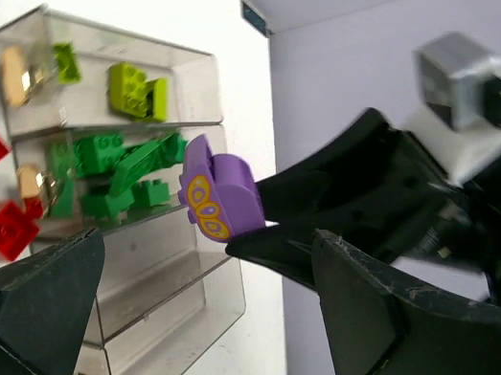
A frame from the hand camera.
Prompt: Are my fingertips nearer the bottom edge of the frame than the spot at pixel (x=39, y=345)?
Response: no

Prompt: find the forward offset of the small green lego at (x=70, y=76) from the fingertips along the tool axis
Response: 0.192m

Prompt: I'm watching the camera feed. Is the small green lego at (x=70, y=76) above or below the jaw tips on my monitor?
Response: above

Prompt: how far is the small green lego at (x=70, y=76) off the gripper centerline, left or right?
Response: left 0.121m

